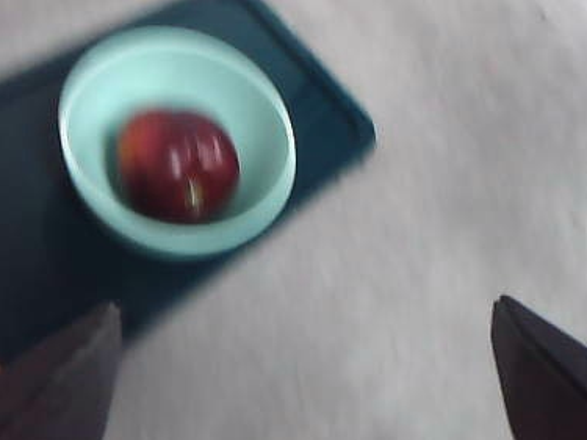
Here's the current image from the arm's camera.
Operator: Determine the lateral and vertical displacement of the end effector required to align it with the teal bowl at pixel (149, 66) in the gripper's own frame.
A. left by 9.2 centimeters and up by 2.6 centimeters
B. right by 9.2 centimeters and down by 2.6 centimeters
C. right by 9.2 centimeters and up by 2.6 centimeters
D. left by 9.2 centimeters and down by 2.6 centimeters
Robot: D.
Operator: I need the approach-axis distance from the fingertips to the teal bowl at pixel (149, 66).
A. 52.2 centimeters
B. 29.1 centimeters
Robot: B.
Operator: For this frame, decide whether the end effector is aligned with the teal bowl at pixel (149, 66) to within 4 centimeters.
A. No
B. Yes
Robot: A.
